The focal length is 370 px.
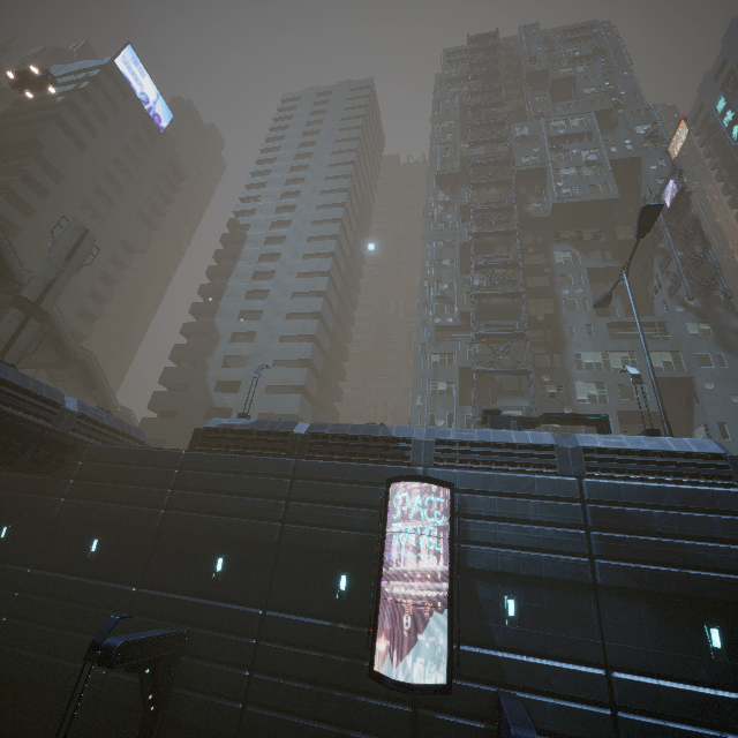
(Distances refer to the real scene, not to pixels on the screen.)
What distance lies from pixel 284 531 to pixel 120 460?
10.1 meters

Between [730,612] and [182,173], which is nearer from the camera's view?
[730,612]

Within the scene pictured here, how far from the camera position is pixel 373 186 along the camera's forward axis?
64.3 metres

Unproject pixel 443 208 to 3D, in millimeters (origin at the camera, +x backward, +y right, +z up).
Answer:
(-44469, 8963, 19386)

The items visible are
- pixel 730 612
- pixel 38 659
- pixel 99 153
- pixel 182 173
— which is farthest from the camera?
pixel 182 173

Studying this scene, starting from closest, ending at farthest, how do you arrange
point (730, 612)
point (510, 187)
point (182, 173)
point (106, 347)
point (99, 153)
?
point (730, 612) → point (510, 187) → point (99, 153) → point (182, 173) → point (106, 347)

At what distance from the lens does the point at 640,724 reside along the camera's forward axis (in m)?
10.9

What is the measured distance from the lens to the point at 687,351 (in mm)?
30203

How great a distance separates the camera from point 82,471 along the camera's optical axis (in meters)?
19.2

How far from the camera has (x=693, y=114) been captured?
6172cm

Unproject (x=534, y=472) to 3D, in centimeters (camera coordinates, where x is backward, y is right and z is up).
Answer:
(-1538, 690, -430)

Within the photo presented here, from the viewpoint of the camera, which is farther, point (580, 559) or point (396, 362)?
point (396, 362)

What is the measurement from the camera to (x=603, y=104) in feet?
150

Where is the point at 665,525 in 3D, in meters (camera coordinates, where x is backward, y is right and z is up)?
(-13.11, 10.55, -5.55)

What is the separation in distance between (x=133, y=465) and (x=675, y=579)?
77.1ft

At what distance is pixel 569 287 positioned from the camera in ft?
116

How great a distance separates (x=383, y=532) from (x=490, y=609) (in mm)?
4538

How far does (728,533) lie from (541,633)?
728cm

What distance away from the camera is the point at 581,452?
15.1 m

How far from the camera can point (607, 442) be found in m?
15.4

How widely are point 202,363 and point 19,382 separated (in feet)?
74.8

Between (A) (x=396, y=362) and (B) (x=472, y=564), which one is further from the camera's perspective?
(A) (x=396, y=362)

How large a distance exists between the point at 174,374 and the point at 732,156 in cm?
8003
